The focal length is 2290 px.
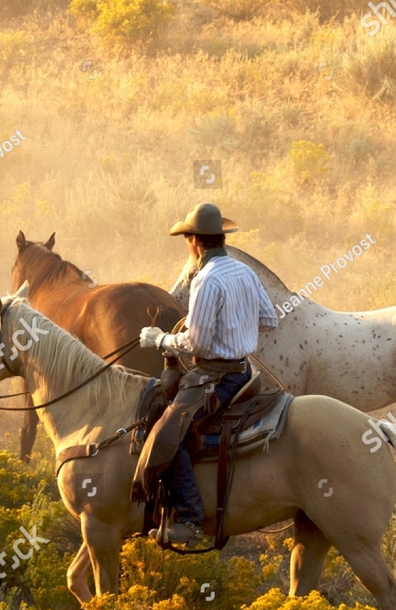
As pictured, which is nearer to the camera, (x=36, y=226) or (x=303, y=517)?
(x=303, y=517)

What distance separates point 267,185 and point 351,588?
516 inches

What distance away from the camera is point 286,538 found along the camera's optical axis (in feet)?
47.3

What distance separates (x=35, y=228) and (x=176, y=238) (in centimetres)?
200

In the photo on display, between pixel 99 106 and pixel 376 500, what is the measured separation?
1911cm

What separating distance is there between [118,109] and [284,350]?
14.3 m

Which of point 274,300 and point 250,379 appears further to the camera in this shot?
point 274,300

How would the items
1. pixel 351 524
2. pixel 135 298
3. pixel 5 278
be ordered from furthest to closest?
1. pixel 5 278
2. pixel 135 298
3. pixel 351 524

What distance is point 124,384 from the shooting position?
13.2m

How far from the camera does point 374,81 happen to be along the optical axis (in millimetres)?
31273

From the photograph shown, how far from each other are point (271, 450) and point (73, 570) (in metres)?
1.84

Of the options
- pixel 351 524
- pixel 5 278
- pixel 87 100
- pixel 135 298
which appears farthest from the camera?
pixel 87 100

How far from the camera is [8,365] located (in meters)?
13.6

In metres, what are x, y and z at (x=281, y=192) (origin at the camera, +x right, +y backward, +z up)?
(0.99, -27.23, 1.35)

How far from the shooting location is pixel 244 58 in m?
32.9

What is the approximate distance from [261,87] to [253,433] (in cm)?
1979

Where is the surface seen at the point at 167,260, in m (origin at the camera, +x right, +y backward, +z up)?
(-0.34, -25.27, 0.49)

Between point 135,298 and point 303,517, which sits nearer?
point 303,517

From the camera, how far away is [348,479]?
1192 cm

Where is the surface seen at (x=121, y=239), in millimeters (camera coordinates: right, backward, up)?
(-874, -25976, 746)

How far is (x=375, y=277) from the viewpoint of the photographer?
2406 centimetres

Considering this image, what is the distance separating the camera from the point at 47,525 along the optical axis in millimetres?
14858

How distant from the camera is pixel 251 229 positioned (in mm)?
26098
